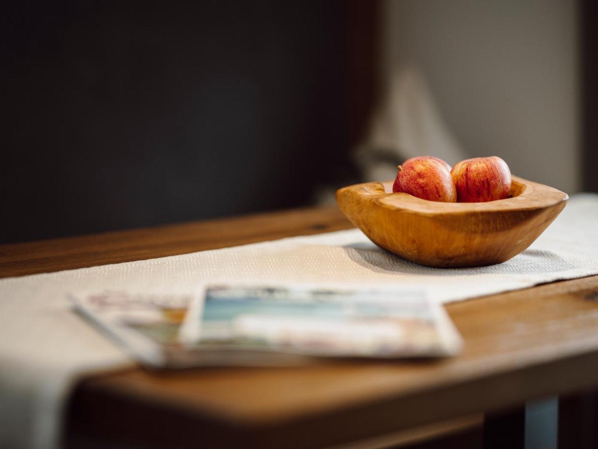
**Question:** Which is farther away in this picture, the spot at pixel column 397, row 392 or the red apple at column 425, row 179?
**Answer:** the red apple at column 425, row 179

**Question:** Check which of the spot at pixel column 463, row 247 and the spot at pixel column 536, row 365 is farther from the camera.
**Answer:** the spot at pixel column 463, row 247

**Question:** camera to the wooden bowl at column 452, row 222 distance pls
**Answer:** around 1.30 m

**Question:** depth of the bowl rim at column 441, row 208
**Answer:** around 1.32 m

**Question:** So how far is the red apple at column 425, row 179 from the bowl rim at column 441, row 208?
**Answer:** around 0.08 m

